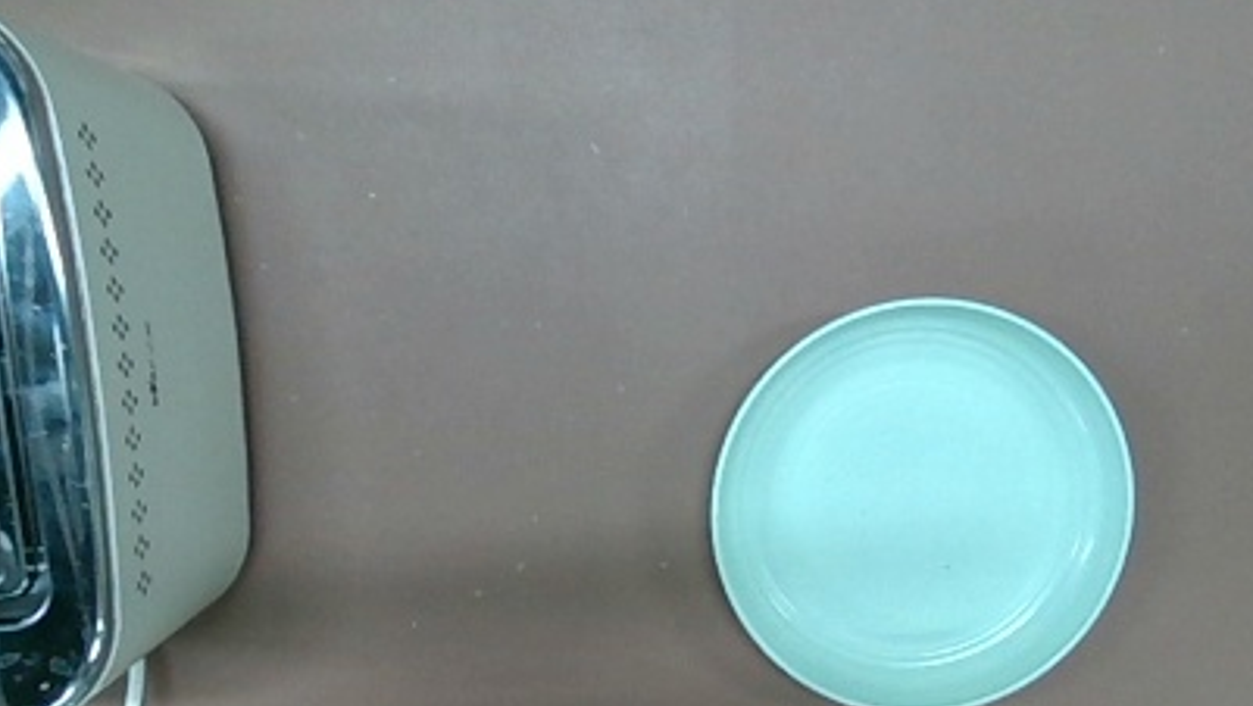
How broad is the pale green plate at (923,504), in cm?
about 20.0 cm
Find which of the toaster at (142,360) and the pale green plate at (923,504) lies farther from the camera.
the pale green plate
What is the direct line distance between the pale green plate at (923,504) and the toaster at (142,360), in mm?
about 353 mm
